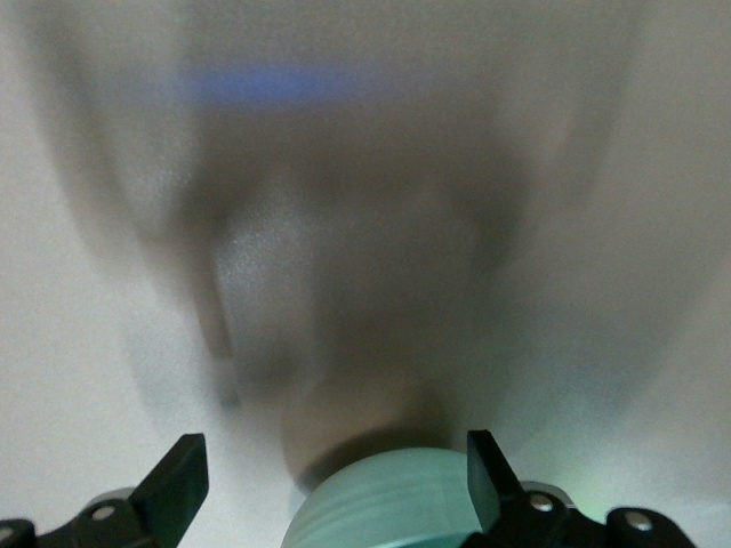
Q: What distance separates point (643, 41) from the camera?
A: 117 mm
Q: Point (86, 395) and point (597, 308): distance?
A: 200 mm
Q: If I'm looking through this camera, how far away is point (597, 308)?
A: 176 mm
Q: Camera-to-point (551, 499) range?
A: 103 mm
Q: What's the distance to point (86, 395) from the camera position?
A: 163 mm
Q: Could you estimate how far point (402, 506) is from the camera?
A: 169 mm
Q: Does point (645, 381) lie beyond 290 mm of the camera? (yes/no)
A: No
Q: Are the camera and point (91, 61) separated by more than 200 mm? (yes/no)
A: No
